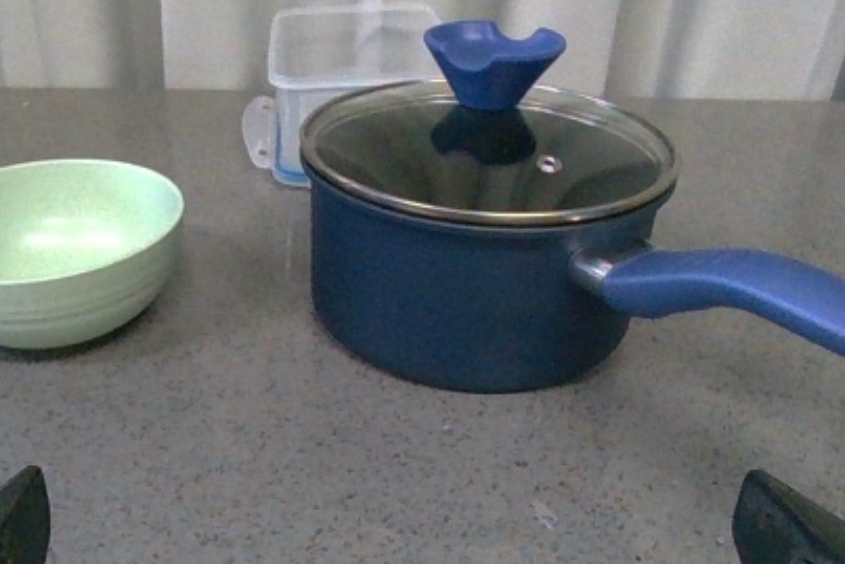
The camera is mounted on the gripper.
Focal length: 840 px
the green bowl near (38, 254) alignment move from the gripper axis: left: 155 mm, then down: 134 mm
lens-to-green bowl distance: 453 mm
